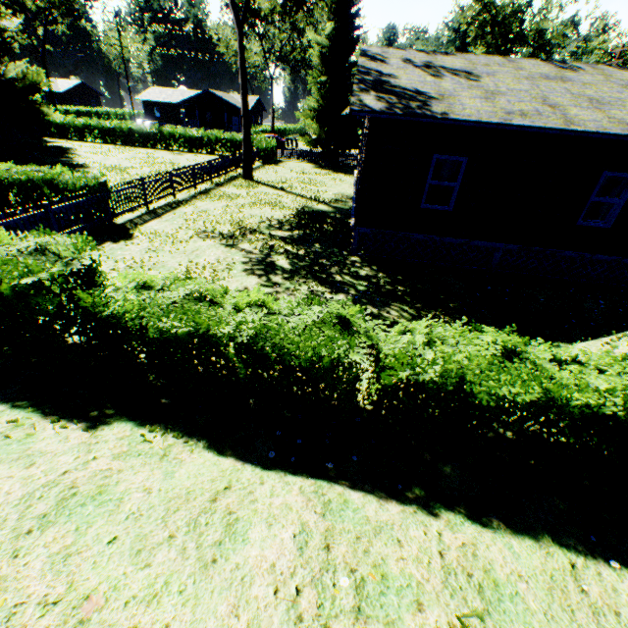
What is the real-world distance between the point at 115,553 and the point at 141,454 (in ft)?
4.61

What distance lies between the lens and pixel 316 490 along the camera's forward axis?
12.6 ft

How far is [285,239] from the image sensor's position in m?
12.5

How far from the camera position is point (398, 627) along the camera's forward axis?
235 centimetres

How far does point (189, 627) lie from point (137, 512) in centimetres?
119

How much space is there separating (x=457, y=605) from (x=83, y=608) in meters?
2.92

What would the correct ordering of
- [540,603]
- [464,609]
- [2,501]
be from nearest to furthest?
1. [464,609]
2. [2,501]
3. [540,603]

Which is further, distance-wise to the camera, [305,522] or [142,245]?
[142,245]

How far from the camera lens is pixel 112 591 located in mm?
2320

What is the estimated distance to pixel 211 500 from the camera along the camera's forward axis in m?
3.26

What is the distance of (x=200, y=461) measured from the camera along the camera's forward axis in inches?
158

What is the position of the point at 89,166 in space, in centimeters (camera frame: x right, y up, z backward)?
(-1570, 1034, -2198)

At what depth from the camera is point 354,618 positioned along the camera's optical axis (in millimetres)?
2357

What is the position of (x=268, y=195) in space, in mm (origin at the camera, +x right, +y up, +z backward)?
(-2756, 7143, -18969)

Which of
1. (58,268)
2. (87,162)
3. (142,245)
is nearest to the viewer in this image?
(58,268)

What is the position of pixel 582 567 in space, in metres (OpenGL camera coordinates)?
(3.05, -2.89, -3.57)

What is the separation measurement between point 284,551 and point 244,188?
20.5 meters

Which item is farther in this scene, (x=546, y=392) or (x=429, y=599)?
(x=546, y=392)

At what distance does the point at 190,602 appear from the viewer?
7.47 ft

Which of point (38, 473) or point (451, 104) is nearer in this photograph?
point (38, 473)

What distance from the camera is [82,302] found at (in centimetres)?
457

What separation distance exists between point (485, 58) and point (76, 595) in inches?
681

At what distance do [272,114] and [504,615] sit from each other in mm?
56151
